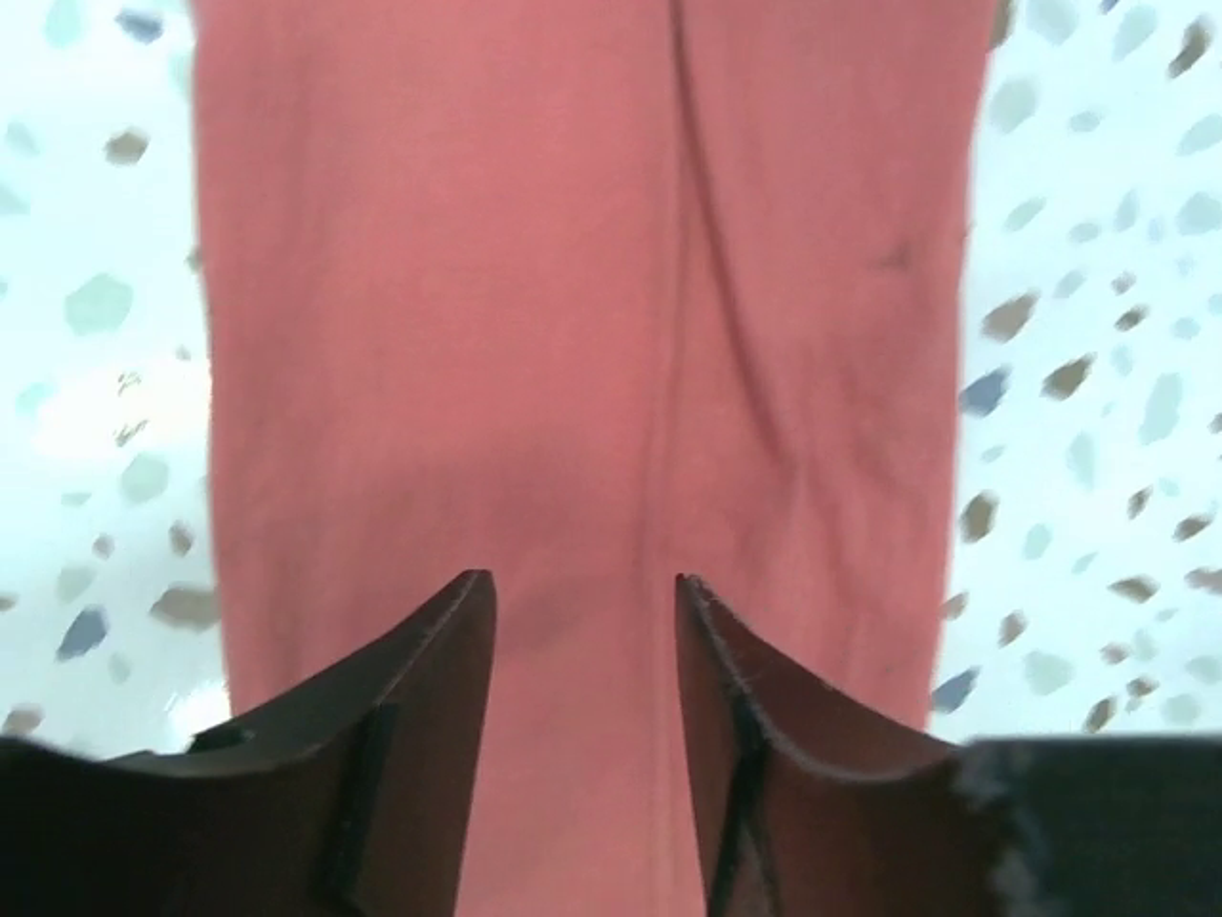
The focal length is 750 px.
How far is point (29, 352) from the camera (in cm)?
19.6
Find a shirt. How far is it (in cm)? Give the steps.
Position in the image: (573, 287)
Edges: (214, 458), (953, 458)
Span in pixels = 953 - 214 = 739 px
Physical span ~ 22.8 cm
Depth = focal length * physical span / span in pixels = 750 * 22.8 / 739 = 23.1 cm
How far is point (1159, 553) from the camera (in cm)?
26.5
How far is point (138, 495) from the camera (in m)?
0.204
